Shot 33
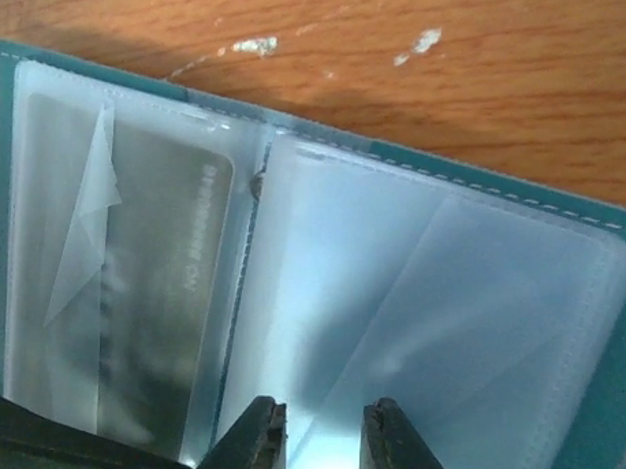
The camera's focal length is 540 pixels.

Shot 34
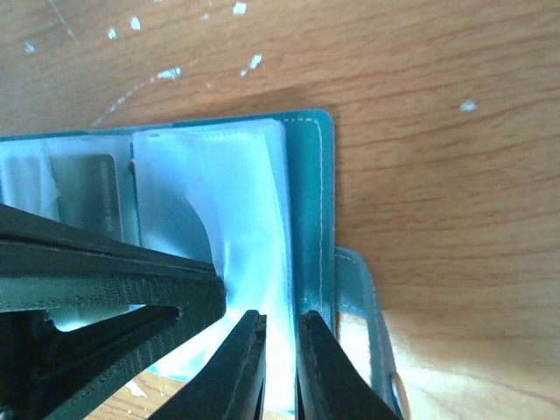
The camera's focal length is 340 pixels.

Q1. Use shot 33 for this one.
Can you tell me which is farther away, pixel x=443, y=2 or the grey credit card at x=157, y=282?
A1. The grey credit card at x=157, y=282 is further.

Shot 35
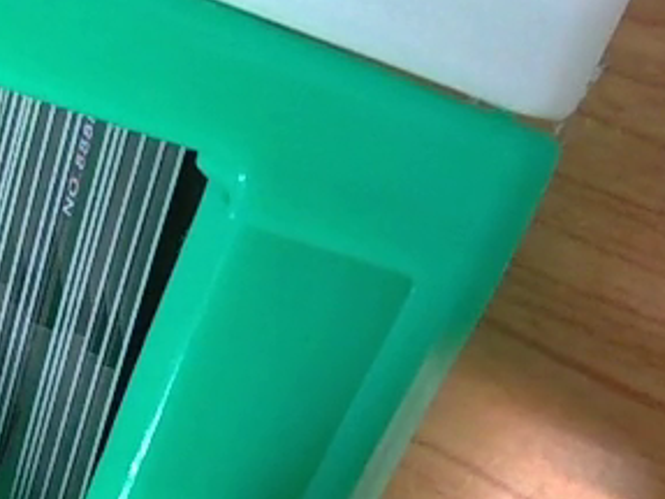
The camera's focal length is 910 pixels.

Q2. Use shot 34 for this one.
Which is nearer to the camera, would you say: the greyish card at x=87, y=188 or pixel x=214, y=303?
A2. Going with pixel x=214, y=303.

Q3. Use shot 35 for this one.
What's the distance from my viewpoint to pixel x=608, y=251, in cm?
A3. Looks like 10.4 centimetres.

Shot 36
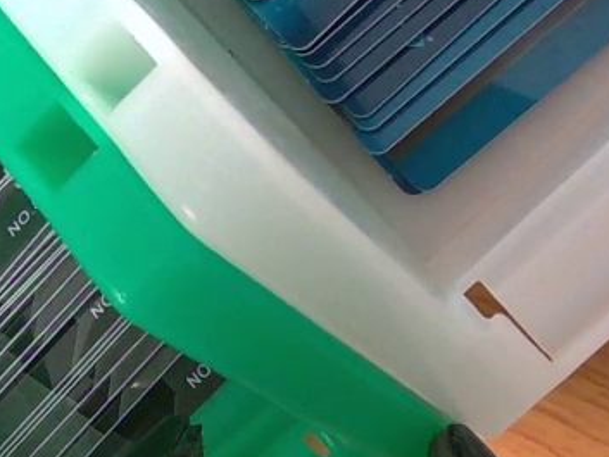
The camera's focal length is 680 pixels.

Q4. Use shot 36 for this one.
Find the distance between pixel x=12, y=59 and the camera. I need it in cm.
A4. Estimated at 8.1 centimetres.

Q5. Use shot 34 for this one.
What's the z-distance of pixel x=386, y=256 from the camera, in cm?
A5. I'd estimate 10.2 centimetres.

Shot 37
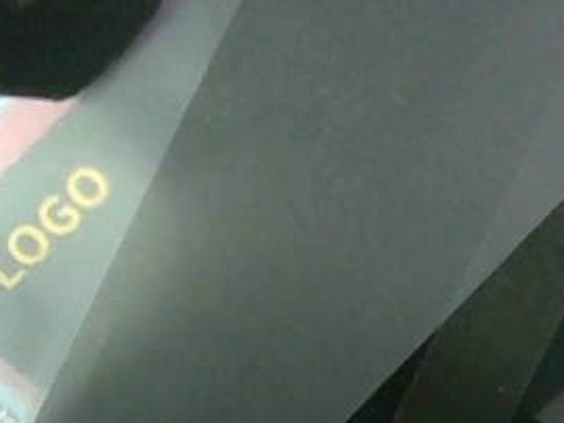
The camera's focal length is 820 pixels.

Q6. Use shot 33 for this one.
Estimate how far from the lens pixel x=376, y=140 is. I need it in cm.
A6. Looks like 9.7 centimetres.

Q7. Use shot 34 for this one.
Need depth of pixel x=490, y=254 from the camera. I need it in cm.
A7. Looks like 9.1 centimetres.

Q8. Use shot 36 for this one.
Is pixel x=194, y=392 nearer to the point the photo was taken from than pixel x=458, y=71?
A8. No.

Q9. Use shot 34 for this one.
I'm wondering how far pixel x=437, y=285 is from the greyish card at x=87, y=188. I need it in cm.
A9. I'd say 13.6 centimetres.

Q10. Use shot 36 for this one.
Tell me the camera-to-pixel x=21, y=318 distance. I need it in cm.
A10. It's 14.0 centimetres away.

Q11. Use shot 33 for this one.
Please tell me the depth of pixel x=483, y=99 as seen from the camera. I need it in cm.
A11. Roughly 8.9 centimetres.

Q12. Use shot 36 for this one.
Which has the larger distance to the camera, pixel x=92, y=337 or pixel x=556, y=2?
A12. Pixel x=92, y=337 lies farther out.

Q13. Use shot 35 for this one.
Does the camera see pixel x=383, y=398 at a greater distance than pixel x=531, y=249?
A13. No.

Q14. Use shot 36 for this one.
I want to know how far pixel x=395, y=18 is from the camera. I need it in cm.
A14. 11.2 centimetres from the camera.

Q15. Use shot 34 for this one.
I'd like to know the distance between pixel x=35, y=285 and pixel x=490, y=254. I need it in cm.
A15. About 11.3 centimetres, straight-line.

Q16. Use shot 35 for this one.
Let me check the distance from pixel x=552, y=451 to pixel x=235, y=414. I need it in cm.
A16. My estimate is 4.6 centimetres.

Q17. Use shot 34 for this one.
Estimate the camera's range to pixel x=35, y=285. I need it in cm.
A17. The camera is 7.8 centimetres from pixel x=35, y=285.

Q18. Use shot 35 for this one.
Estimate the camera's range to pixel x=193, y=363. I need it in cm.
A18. I'd say 8.2 centimetres.

